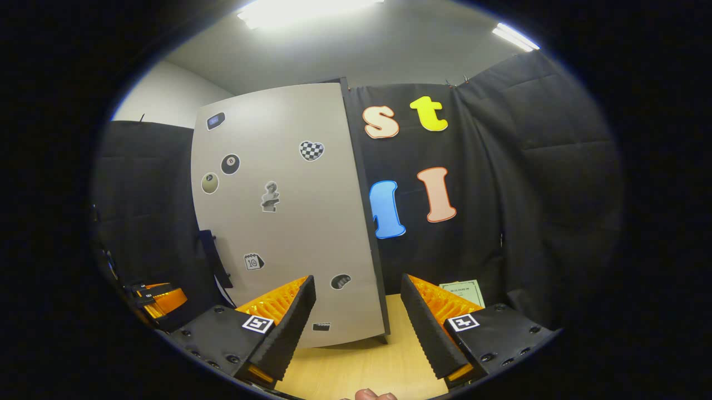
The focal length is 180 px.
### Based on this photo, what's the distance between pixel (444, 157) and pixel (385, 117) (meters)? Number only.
0.350

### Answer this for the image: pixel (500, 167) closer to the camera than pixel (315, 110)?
No

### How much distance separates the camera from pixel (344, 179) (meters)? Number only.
0.320

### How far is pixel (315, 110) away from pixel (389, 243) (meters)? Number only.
0.694

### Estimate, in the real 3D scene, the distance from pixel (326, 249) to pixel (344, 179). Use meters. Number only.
0.149

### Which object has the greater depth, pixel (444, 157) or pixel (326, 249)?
pixel (444, 157)

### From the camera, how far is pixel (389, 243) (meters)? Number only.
0.800

